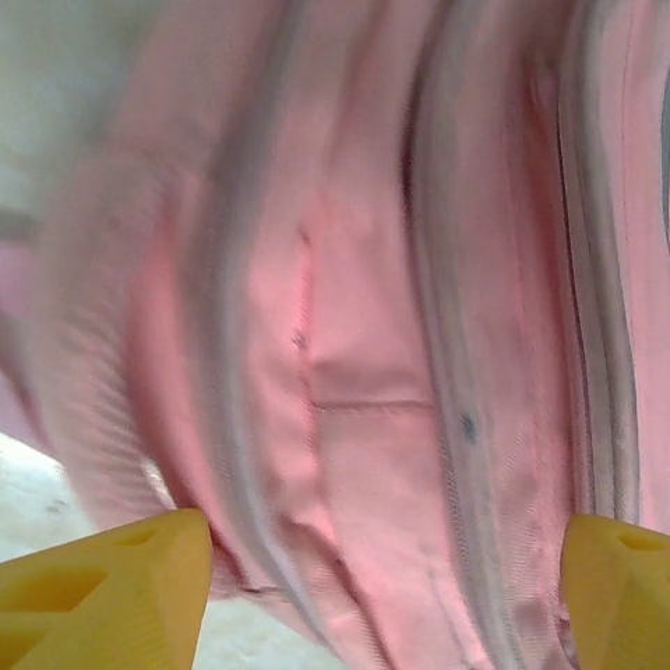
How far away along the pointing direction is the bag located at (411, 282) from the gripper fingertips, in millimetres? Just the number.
108

